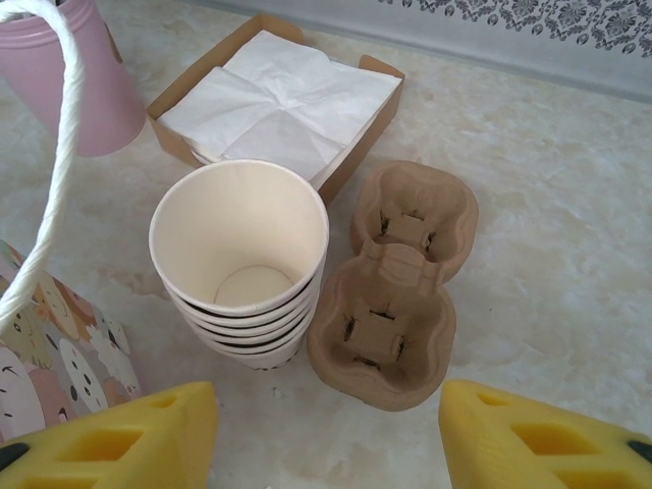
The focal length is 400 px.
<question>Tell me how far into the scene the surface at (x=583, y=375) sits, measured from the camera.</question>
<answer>around 36.1 cm</answer>
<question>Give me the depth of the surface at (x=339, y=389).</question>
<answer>around 28.9 cm</answer>
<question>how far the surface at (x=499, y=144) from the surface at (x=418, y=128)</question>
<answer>around 10.1 cm</answer>
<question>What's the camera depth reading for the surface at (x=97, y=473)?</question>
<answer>around 5.8 cm</answer>
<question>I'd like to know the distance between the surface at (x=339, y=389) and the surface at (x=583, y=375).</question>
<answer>around 23.5 cm</answer>
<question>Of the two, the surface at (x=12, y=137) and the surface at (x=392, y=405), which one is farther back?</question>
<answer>the surface at (x=12, y=137)</answer>
